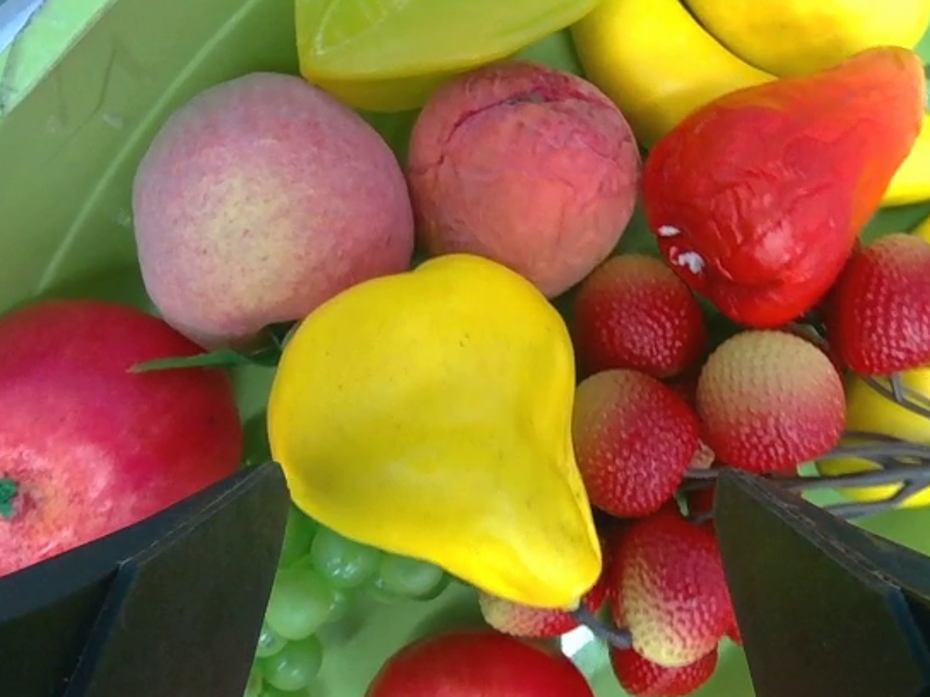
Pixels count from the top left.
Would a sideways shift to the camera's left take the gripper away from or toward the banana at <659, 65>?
Away from.
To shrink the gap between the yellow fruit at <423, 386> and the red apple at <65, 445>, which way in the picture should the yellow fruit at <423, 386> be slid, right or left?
Left.
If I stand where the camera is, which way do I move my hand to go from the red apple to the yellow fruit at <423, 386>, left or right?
Right.
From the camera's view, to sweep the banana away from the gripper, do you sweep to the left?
No.
